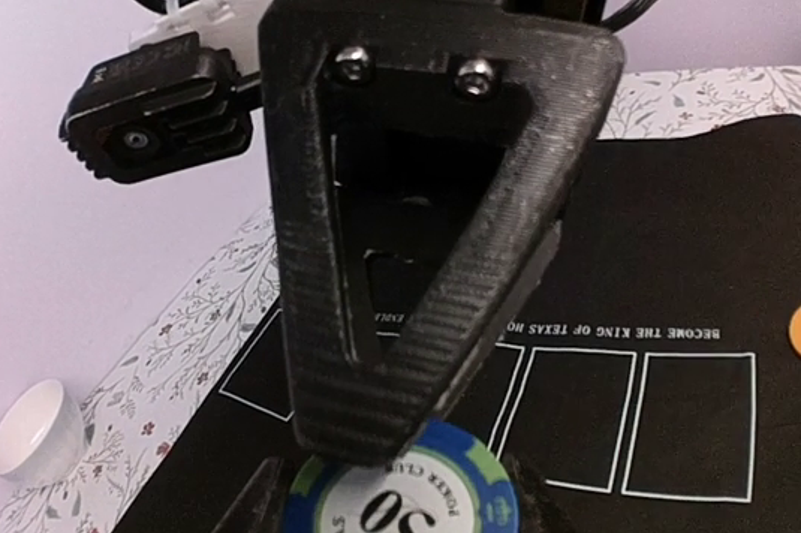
1. distance from fingertips to the chip located at (427, 521) (centimetres)?
~2.4 cm
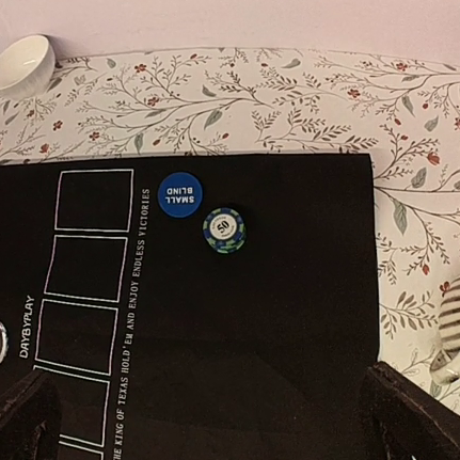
2. distance from fingertips to the blue round button disc (centimetres)?
~30.0 cm
